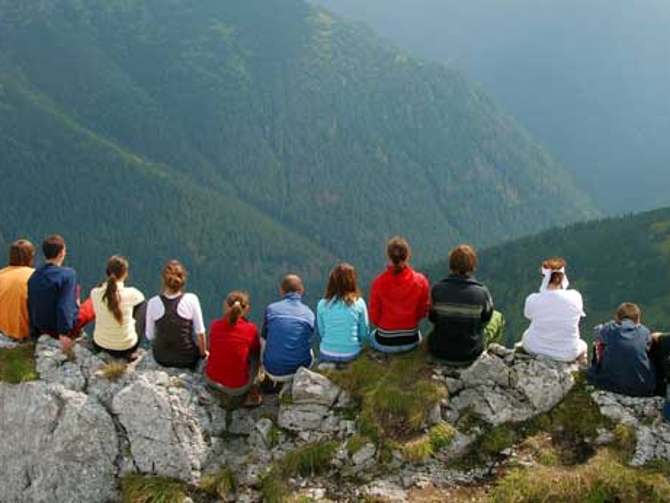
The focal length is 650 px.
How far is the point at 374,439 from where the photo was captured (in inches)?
581

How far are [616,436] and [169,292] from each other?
36.6ft

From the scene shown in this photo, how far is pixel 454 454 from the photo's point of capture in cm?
1472

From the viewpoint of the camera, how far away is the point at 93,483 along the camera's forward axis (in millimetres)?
15322

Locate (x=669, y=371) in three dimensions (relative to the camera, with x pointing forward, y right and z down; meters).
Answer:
(14.22, 7.56, 2.72)

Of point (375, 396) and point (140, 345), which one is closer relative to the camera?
point (375, 396)

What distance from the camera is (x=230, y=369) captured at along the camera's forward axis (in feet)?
53.3

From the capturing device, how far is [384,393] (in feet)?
50.2

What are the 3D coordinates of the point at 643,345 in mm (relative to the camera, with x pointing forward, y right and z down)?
(14881, 7271, 2222)

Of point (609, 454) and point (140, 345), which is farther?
point (140, 345)

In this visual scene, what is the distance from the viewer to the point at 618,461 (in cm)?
1363

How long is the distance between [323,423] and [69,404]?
6116 mm

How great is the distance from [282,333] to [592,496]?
7973 millimetres

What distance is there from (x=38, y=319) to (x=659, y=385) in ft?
52.2

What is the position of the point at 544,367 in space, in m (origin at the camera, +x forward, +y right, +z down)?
(15.91, 5.23, 2.89)

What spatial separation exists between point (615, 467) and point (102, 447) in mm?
11503

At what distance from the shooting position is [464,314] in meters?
15.6

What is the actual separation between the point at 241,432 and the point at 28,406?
208 inches

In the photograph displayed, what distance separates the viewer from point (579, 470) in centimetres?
1346

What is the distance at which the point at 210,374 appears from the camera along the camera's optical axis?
16513 mm
